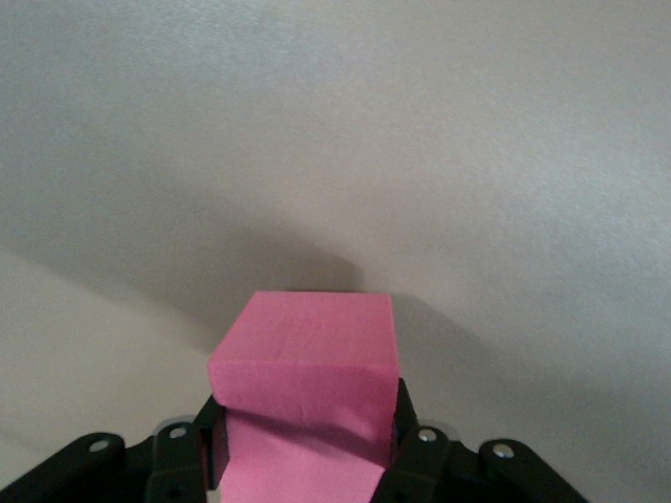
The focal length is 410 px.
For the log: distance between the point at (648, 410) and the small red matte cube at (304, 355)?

around 189 mm

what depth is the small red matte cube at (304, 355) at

around 131 mm

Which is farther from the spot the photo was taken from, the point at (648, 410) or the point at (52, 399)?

the point at (52, 399)

